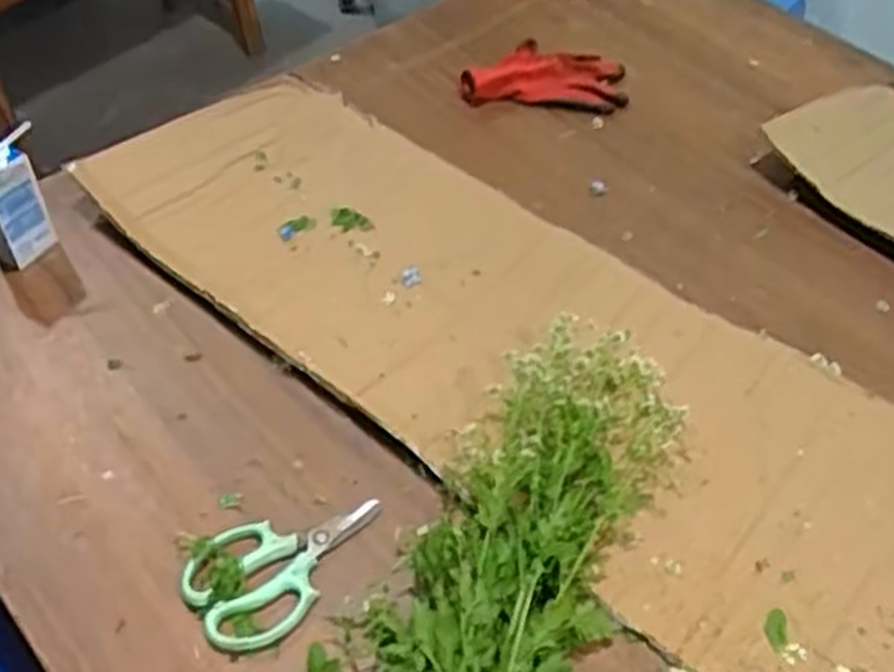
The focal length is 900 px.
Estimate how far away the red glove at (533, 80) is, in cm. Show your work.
Edges: (460, 86), (628, 97)
True size: about 21.4 cm
Apparent size = sqrt((628 - 460)^2 + (97 - 86)^2) = 168 px
Distance = focal length * true size / apparent size = 900 * 21.4 / 168 = 114.6 cm
